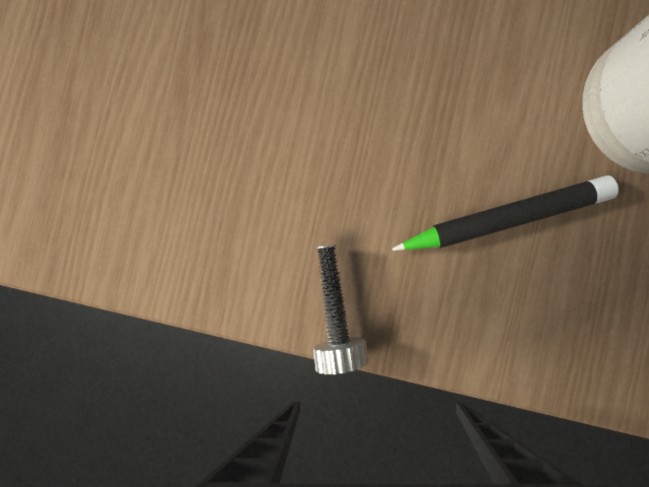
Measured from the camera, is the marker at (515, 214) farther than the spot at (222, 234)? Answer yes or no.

No

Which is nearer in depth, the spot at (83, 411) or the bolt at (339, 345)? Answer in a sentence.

Weighing the spot at (83, 411) against the bolt at (339, 345) for camera distance, the nearer is the bolt at (339, 345).

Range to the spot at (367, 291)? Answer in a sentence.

The spot at (367, 291) has a depth from the camera of 0.191 m.

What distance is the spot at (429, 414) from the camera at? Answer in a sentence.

The camera is separated from the spot at (429, 414) by 0.814 m.

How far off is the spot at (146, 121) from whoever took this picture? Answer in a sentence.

The z-distance from the camera to the spot at (146, 121) is 0.205 m.

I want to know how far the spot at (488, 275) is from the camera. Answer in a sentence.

From the viewpoint of this photo, the spot at (488, 275) is 0.185 m away.

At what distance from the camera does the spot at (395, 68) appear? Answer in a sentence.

The z-distance from the camera to the spot at (395, 68) is 0.191 m.

